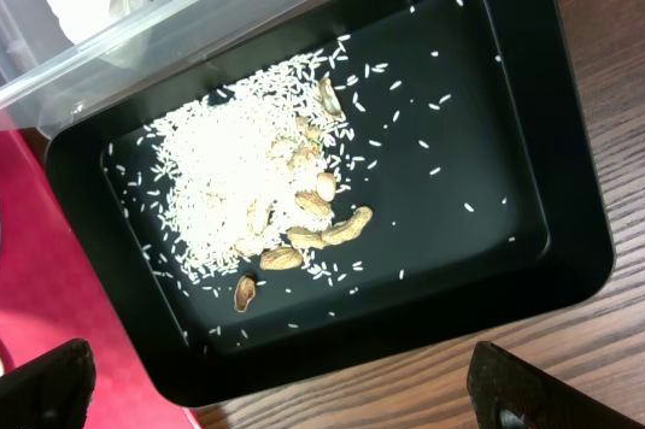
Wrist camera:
the black tray seen at (x=484, y=281) approach depth from the gripper tips (cm): 13
